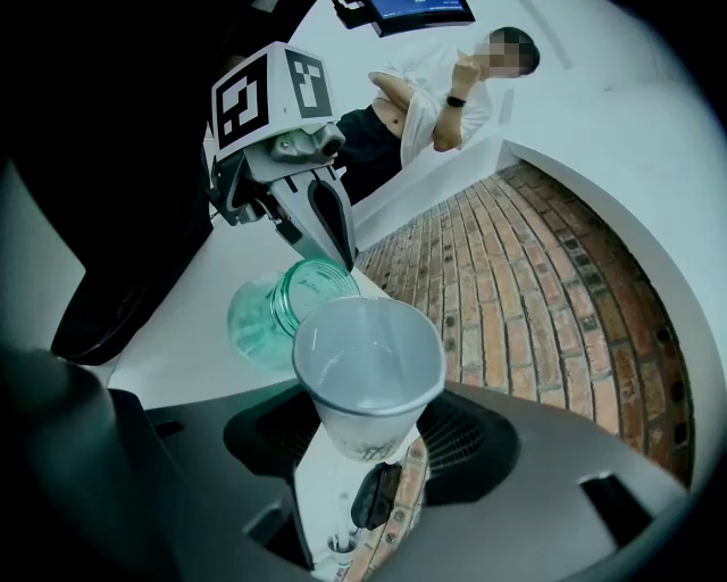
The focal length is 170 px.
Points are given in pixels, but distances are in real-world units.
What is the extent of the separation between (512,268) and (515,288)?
7.3 centimetres

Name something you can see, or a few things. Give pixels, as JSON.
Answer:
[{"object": "white cup", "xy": [367, 365]}, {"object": "green container", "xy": [273, 316]}]

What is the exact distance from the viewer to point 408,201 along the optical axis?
1.083 meters

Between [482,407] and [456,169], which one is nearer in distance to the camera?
[482,407]

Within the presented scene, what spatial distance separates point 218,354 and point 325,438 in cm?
26.1

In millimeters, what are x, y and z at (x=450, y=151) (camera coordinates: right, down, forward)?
(490, -837, 784)

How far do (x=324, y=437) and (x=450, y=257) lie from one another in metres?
0.715

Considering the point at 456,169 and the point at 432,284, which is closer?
the point at 432,284

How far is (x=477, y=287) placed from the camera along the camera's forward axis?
486 mm

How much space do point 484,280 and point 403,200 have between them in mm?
862

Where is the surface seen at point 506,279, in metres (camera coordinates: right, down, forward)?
(0.408, -0.042, 0.423)

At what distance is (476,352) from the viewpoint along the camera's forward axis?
0.379 meters

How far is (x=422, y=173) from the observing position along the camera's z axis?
932 mm

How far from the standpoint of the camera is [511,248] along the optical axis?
457mm

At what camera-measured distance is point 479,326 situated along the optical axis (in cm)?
41.2

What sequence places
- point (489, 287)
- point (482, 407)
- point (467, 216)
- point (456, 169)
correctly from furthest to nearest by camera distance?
point (456, 169), point (467, 216), point (489, 287), point (482, 407)

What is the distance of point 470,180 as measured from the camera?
837 millimetres

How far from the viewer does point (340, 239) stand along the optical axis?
133 millimetres
